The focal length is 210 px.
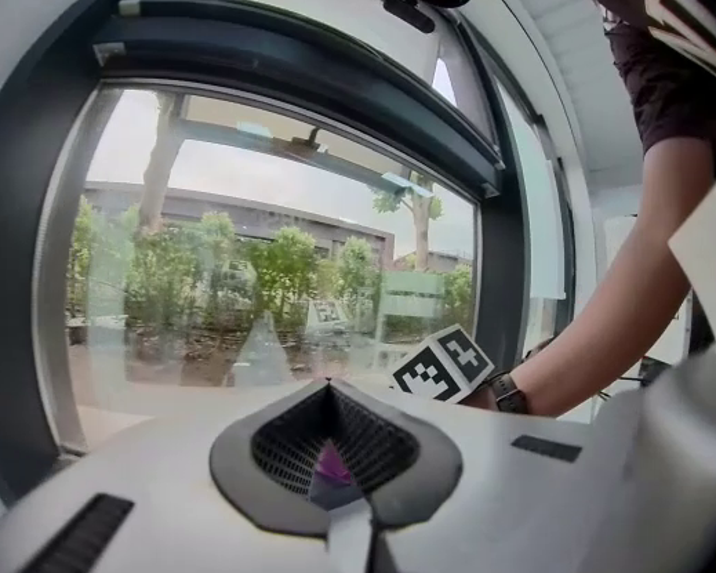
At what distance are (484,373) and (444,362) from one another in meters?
0.05

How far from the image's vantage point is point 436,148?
0.34m

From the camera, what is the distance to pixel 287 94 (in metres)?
0.23

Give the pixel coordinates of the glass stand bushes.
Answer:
(287, 274)

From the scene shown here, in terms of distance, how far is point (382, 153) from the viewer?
364 mm

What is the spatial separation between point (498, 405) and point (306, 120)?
448 millimetres

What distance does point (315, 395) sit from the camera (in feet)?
0.30

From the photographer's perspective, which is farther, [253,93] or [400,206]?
[400,206]

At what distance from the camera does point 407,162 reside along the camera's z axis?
1.267 ft

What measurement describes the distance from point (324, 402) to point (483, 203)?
628 millimetres

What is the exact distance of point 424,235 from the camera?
45.0cm

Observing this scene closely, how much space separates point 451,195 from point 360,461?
0.56m

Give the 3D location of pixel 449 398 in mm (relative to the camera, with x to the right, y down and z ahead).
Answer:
(84, 100, 172)

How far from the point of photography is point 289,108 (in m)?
0.25

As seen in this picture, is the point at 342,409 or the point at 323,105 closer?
the point at 342,409

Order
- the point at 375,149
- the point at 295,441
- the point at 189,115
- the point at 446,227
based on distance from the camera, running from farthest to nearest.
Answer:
the point at 446,227, the point at 375,149, the point at 189,115, the point at 295,441

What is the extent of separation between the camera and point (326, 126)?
0.29 meters

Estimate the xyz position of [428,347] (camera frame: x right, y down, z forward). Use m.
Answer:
(0.067, 0.057, 0.192)
